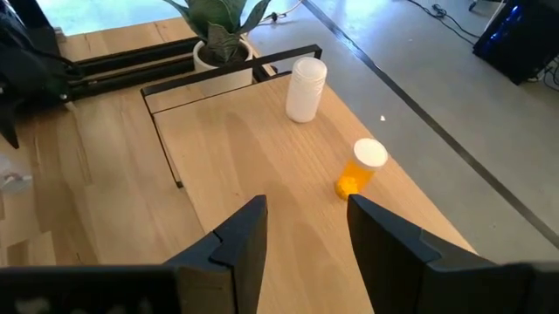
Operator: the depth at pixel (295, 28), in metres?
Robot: 2.154 m
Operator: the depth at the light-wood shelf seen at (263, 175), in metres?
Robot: 0.259 m
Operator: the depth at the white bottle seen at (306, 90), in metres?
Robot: 0.268 m
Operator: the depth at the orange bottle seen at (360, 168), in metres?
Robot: 0.215 m
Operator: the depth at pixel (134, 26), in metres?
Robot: 0.595 m
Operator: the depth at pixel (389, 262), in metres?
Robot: 0.073 m
